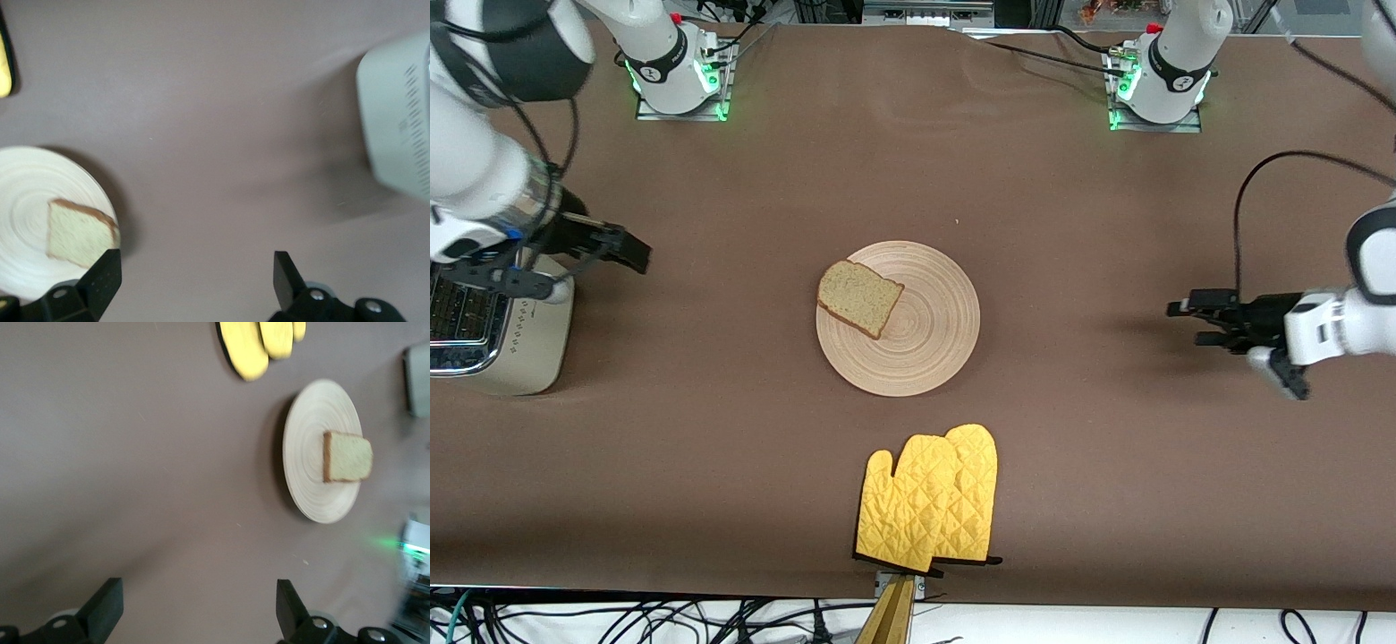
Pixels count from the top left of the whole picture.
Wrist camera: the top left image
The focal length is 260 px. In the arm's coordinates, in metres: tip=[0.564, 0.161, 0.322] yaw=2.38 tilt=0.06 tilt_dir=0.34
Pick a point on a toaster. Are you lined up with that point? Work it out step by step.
Toaster: at (400, 128)
Going straight down, the gripper lands at: (213, 164)
Offset right in the picture ≈ 0.263 m
Offset up in the picture ≈ 0.070 m
Picture right, in the arm's axes = (cos(yaw), sin(yaw)) = (cos(2.38), sin(2.38)) = (-0.724, 0.690)
Picture up, in the arm's axes = (-sin(yaw), cos(yaw)) = (-0.690, -0.724)
Move = offset right × picture right + offset up × picture up = 0.263 × (-0.724, 0.690) + 0.070 × (-0.690, -0.724) = (-0.239, 0.131) m
Target = tip + move = (0.564, 0.161) + (-0.239, 0.131) = (0.325, 0.292) m
Length of the move = √((-0.239)² + 0.131²) = 0.273 m
Lined up (within 0.02 m)? 0.273 ≥ 0.02, so no
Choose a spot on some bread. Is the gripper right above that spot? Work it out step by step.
Bread: at (81, 230)
Going straight down, the gripper lands at: (213, 164)
Offset right in the picture ≈ -0.243 m
Offset up in the picture ≈ -0.114 m
Picture right, in the arm's axes = (cos(yaw), sin(yaw)) = (cos(2.38), sin(2.38)) = (-0.724, 0.690)
Picture up, in the arm's axes = (-sin(yaw), cos(yaw)) = (-0.690, -0.724)
Move = offset right × picture right + offset up × picture up = -0.243 × (-0.724, 0.690) + (-0.114) × (-0.690, -0.724) = (0.255, -0.085) m
Target = tip + move = (0.564, 0.161) + (0.255, -0.085) = (0.819, 0.076) m
Length of the move = √(0.255² + (-0.085)²) = 0.269 m
Lined up (within 0.02 m)? 0.269 ≥ 0.02, so no
